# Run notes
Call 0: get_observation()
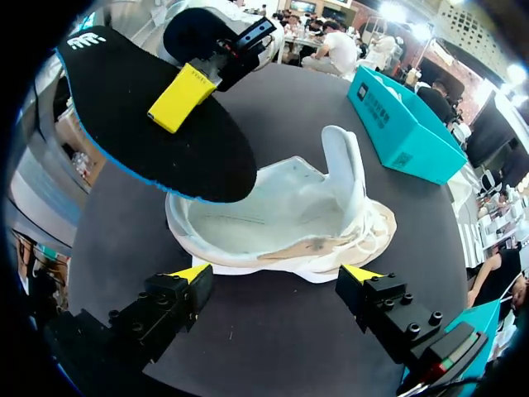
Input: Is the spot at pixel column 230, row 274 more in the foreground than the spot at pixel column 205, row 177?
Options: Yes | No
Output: No
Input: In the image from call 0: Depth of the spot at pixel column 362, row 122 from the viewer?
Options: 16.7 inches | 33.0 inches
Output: 16.7 inches
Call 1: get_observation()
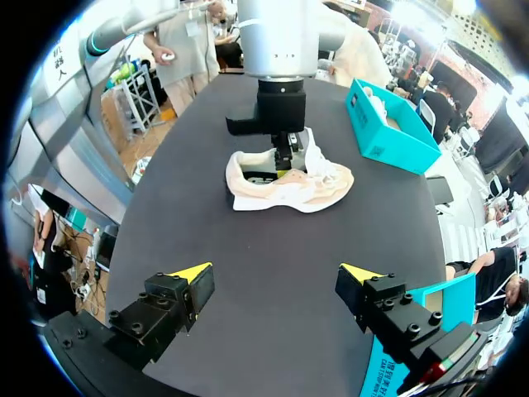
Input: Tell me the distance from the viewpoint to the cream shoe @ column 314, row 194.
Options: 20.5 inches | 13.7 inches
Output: 13.7 inches
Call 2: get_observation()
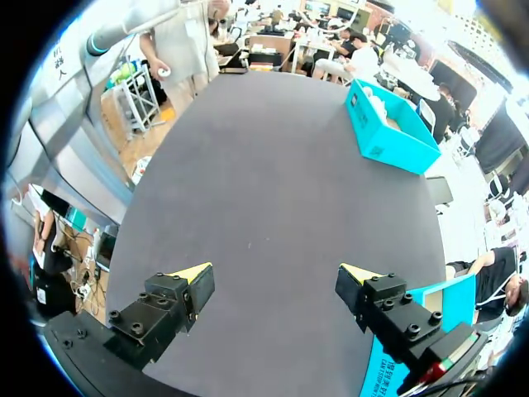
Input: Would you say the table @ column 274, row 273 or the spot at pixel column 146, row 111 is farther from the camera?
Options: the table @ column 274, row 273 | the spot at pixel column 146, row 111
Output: the spot at pixel column 146, row 111
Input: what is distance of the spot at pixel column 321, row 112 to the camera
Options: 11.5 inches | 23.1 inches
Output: 23.1 inches
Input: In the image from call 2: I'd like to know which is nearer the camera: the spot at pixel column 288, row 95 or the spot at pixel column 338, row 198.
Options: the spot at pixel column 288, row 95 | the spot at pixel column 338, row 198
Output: the spot at pixel column 338, row 198
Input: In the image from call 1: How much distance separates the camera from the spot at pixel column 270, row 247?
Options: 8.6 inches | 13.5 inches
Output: 13.5 inches
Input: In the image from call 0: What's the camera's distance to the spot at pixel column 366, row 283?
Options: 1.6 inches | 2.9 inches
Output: 2.9 inches
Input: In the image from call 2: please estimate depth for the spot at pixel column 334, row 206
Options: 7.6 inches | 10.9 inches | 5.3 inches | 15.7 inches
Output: 15.7 inches
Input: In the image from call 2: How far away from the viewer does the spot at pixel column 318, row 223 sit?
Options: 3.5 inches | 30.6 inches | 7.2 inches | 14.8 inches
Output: 14.8 inches
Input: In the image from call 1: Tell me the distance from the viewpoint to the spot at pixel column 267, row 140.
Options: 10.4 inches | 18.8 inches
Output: 18.8 inches
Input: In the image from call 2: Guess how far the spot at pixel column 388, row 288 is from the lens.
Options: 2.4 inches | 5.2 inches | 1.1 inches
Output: 2.4 inches
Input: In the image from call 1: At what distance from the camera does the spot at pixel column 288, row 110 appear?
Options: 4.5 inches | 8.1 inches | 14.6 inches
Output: 8.1 inches
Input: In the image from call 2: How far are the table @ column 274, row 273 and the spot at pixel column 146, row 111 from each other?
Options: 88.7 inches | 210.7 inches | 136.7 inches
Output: 88.7 inches
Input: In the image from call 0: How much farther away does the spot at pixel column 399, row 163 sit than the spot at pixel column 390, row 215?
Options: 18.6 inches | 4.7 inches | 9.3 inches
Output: 4.7 inches
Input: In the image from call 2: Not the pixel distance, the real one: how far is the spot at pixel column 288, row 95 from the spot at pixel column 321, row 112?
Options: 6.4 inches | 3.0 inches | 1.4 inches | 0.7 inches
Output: 6.4 inches
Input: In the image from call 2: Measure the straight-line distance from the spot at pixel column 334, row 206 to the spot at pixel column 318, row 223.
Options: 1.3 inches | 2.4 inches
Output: 2.4 inches
